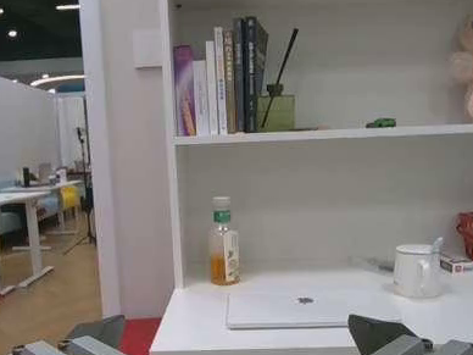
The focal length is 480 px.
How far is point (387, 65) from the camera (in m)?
1.247
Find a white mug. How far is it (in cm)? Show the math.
Pixel: (418, 268)
Opposite edges: (417, 244), (417, 297)
Span in pixels = 297 - 244 = 53 px
Real span ≈ 10.6 cm
Depth = focal length * real span / span in pixels = 480 * 10.6 / 53 = 96.0 cm
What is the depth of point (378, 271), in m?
1.160
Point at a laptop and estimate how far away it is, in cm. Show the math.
Pixel: (250, 310)
Opposite edges: (227, 310), (396, 308)
Span in pixels = sqrt((396 - 227)^2 + (310 - 308)^2) = 169 px
Real span ≈ 32.0 cm
Depth = focal length * real span / span in pixels = 480 * 32.0 / 169 = 90.9 cm
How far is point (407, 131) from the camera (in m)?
1.024
